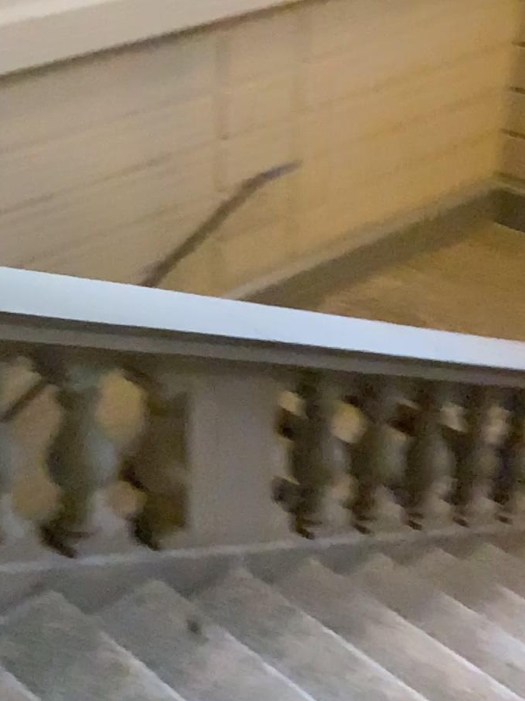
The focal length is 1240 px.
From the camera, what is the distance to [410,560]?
4268mm

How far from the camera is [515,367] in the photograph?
3926mm

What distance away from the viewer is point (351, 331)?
3.47 metres

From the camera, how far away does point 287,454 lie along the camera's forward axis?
387cm

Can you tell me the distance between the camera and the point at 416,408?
4.12 m

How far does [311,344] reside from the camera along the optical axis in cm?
329

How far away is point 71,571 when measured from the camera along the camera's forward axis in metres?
3.15

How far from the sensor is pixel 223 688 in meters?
3.06
